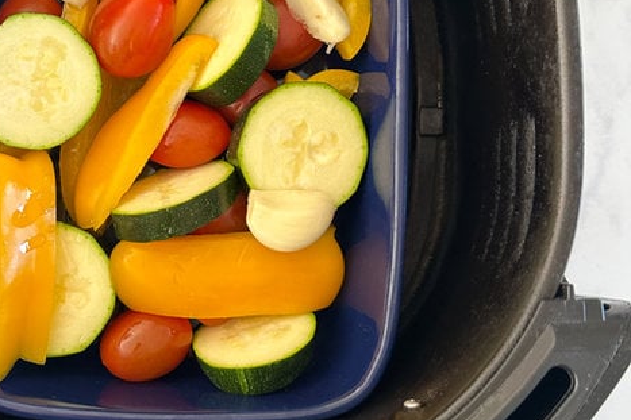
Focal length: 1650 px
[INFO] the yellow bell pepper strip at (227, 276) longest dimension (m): 0.074
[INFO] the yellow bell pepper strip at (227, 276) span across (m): 0.026
